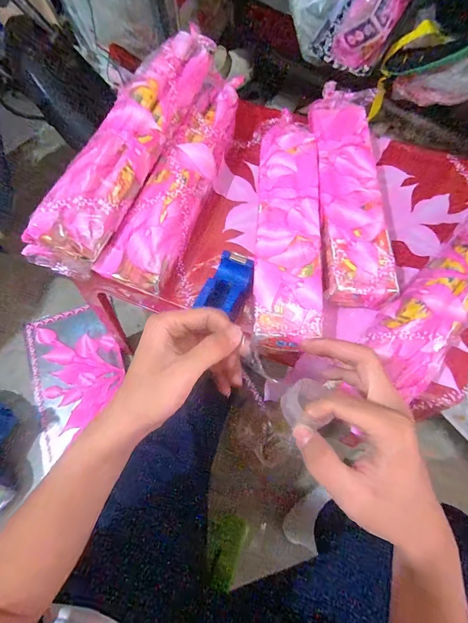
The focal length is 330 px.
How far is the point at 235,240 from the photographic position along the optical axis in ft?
1.729

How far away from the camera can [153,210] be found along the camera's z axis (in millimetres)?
460

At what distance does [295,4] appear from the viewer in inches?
24.86

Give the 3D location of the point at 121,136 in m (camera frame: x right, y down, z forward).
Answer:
(-0.150, -0.235, 0.442)

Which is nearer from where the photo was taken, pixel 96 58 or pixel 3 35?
pixel 3 35

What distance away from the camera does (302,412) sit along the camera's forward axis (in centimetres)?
25.2

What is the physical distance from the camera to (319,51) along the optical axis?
1.993ft

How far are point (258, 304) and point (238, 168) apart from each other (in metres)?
0.285

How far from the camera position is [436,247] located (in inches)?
19.30

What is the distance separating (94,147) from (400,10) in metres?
0.537

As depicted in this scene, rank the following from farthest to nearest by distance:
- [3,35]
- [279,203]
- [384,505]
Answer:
1. [3,35]
2. [279,203]
3. [384,505]

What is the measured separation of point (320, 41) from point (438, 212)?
1.265ft

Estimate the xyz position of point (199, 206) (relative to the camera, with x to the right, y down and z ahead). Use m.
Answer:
(-0.054, -0.162, 0.511)

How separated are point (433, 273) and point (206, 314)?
32.3 cm

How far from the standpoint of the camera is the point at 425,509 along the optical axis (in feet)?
0.772

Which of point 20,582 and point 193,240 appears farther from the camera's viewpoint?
point 193,240

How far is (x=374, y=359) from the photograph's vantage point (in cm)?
25.8

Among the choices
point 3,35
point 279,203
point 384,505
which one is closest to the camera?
point 384,505

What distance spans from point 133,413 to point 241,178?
1.501ft

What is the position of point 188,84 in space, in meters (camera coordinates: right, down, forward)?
(-0.068, -0.340, 0.493)

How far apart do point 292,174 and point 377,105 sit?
341 mm

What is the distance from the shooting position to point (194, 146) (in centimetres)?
49.9

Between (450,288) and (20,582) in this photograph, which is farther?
(450,288)
